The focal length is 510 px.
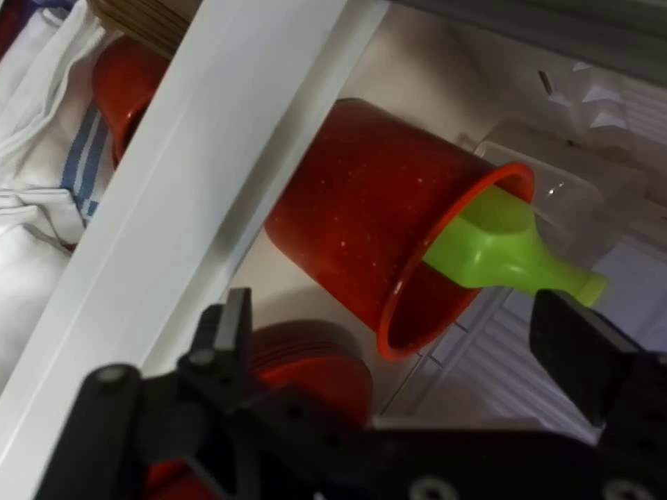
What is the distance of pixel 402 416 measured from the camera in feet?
1.352

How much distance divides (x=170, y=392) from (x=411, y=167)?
124 millimetres

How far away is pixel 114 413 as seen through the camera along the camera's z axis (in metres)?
0.092

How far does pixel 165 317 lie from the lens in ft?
0.567

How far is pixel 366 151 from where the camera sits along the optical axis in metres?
0.204

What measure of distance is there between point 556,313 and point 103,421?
12.4 cm

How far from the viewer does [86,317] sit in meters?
0.190

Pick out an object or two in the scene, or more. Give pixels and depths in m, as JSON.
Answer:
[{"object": "red cup", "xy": [375, 219], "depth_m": 0.190}]

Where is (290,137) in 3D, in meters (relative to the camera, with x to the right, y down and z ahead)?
(-0.014, -0.037, 0.165)

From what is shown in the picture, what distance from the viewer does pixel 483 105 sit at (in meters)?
0.333

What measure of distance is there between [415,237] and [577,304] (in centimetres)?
5.4

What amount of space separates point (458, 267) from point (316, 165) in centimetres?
6.9

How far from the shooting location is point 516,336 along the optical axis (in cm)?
38.2

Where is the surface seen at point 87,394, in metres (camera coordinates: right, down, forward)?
(-0.048, 0.028, 0.096)

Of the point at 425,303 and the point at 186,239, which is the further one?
the point at 425,303

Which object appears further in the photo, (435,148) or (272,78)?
(435,148)

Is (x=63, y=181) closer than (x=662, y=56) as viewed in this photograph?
No

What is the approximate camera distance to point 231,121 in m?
0.169
